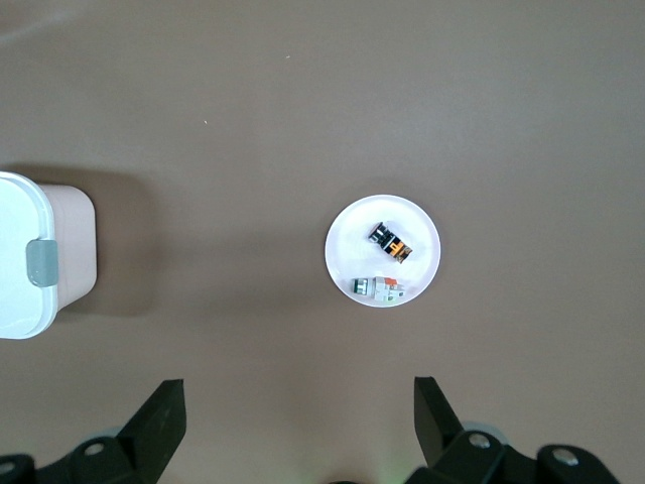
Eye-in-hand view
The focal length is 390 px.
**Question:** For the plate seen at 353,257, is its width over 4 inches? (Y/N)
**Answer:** Y

